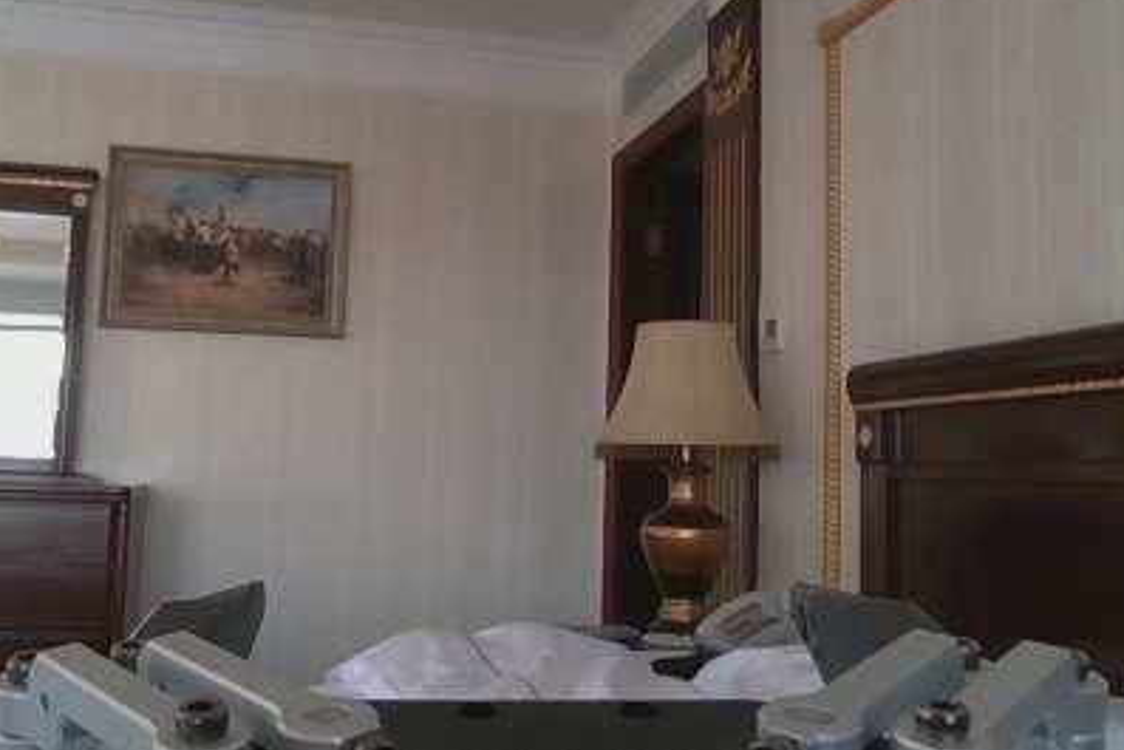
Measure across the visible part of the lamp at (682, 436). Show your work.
Physical size: about 57.8 cm
Endpoints: (647, 323), (721, 560)
Size in pixels = sqrt((721 - 647)^2 + (560 - 323)^2) = 248 px
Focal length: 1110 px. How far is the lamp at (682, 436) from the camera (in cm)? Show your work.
Depth = focal length * physical size / size in pixels = 1110 * 57.8 / 248 = 258.7 cm
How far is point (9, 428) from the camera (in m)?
3.514
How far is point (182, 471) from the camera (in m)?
3.636
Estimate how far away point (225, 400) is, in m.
3.686
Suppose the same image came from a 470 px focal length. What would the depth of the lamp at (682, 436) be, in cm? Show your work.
Depth = focal length * physical size / size in pixels = 470 * 57.8 / 248 = 109.5 cm
